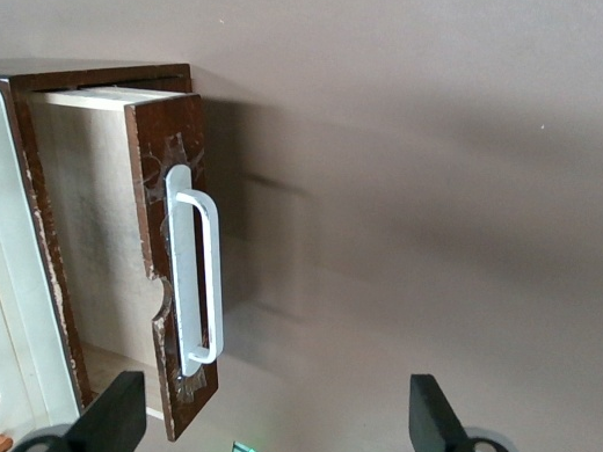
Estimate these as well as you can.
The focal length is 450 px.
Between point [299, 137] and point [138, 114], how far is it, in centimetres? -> 19 cm
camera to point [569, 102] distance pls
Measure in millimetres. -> 358 mm
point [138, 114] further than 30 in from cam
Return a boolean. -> False
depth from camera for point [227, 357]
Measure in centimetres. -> 66 cm
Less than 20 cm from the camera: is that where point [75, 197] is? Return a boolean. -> False
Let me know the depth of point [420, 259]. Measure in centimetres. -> 47 cm
